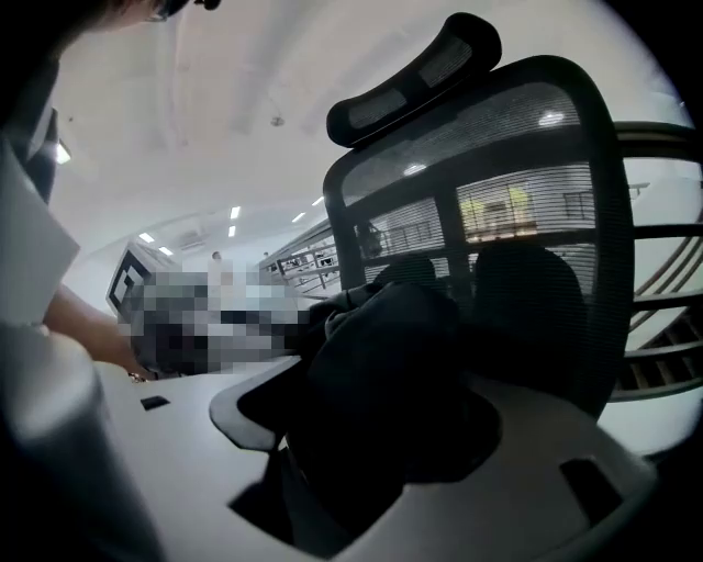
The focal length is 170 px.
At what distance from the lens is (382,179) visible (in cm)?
28.2

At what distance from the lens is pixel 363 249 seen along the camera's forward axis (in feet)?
1.066

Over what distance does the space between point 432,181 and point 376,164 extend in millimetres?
121

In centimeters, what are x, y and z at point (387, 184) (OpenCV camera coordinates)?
(6.4, -17.2, 27.8)

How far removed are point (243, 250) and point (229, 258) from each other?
0.638 m

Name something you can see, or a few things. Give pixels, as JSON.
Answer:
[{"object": "bag", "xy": [383, 384]}]

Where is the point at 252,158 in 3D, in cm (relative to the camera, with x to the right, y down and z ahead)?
(-191.5, -228.7, 247.3)

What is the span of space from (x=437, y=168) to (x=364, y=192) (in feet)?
0.477

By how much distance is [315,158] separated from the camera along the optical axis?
335.1 centimetres

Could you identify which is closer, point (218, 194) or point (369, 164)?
point (369, 164)

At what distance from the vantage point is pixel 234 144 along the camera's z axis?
215.6cm

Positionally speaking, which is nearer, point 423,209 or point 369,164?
point 423,209

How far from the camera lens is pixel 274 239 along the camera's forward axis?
6538mm

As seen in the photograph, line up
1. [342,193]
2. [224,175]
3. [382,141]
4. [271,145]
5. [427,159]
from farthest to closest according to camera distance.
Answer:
[271,145] → [224,175] → [342,193] → [382,141] → [427,159]

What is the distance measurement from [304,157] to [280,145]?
603mm

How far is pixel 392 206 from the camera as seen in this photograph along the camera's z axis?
0.277 m

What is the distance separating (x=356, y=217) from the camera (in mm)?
328

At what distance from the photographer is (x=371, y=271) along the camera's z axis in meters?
0.317
